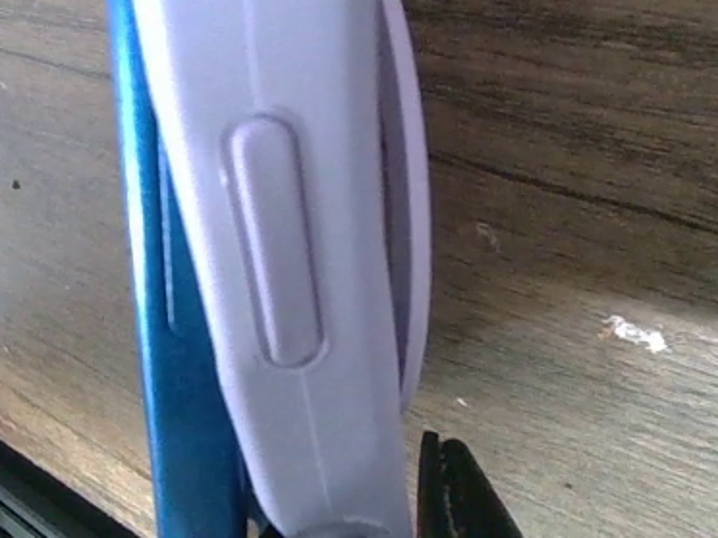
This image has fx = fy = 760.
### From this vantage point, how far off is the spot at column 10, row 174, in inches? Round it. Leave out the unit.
8

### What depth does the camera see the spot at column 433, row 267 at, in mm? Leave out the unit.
123

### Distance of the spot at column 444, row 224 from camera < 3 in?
no

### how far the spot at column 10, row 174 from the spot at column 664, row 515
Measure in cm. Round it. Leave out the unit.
17

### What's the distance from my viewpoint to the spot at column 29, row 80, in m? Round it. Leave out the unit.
0.17

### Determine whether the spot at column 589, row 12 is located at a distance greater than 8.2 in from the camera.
no

